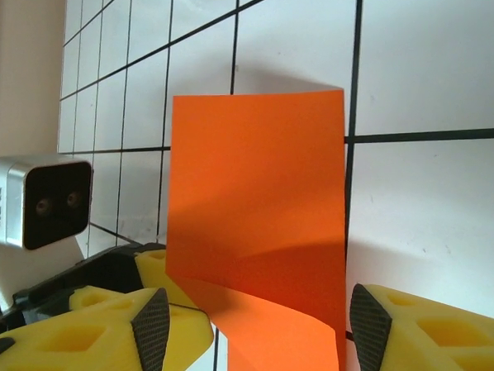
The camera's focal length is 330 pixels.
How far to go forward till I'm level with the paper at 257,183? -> 8.6 centimeters.
